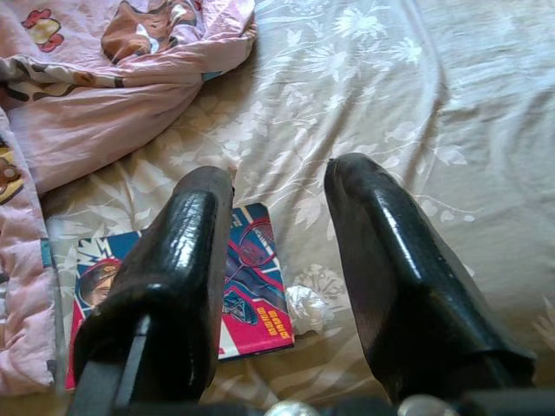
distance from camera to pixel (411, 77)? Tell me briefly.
51.1 cm from the camera.
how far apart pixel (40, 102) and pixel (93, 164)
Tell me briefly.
Roughly 10.5 cm in a straight line.
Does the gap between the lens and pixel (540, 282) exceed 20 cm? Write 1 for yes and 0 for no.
1
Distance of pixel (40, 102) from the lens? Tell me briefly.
Roughly 43.6 cm from the viewpoint.
